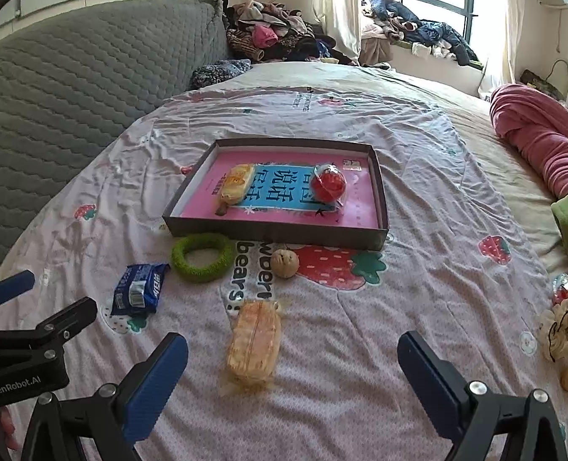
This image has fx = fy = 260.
camera to pixel (359, 385) distance pls Answer: 19.0 centimetres.
Would pixel (147, 229) be farther from the viewpoint than pixel (488, 264)? Answer: Yep.
Let me know whether pixel (125, 176) is farther from the camera than 100 centimetres. Answer: Nope.
Find the distance between pixel (357, 91) and the camera. Answer: 78.8 centimetres.
